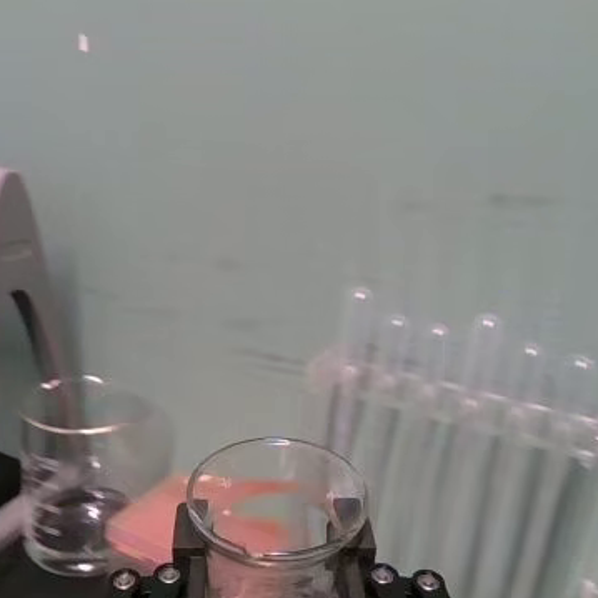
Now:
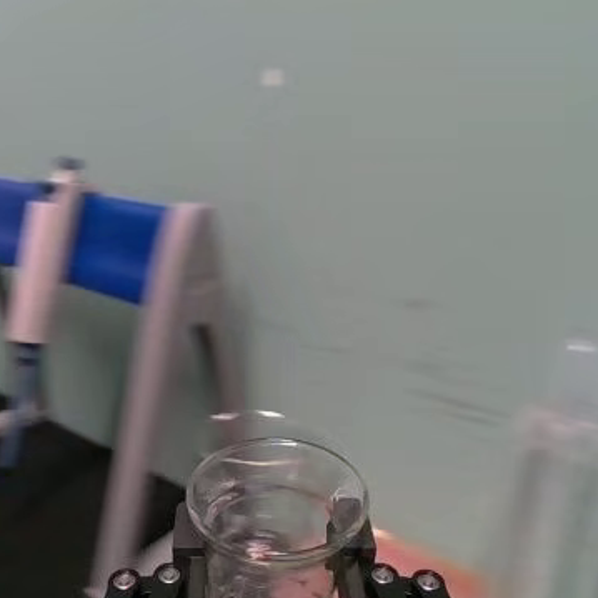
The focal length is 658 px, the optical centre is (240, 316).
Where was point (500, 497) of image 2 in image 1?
[306, 437]
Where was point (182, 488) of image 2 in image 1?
[18, 460]
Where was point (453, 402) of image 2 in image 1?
[262, 353]
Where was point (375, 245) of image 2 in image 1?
[185, 209]
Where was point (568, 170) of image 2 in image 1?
[346, 135]
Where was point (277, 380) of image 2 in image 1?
[100, 344]
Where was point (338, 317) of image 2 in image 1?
[156, 279]
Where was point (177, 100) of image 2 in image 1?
out of view
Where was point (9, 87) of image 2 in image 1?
out of view
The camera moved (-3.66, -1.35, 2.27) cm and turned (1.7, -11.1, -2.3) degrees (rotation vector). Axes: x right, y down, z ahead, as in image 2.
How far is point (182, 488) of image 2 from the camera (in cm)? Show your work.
In image 1: (18, 460)
Lens distortion: small
Corrected for the turn = (18, 460) rotated by (-1.7, 11.1, 2.3) degrees = (146, 467)
Shift in x = 146 − 182 = -36 px
Pixels from centre = 146 − 240 = -94 px
Depth = (focal length × move right − pixels from centre × move ahead) / shift = (658 × (-3.66) − (-94) × 2.27) / (-36) = (-2408.28 − (-213.38)) / (-36) = -2194.9 / (-36) = 61.0 cm
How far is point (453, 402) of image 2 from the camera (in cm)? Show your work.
In image 1: (262, 353)
Lens distortion: small
Corrected for the turn = (262, 353) rotated by (-1.7, 11.1, 2.3) degrees = (390, 377)
Shift in x = 390 − 453 = -63 px
Pixels from centre = 390 − 240 = 150 px
Depth = (focal length × move right − pixels from centre × move ahead) / shift = (658 × (-3.66) − 150 × 2.27) / (-63) = (-2408.28 − 340.5) / (-63) = -2748.78 / (-63) = 43.6 cm
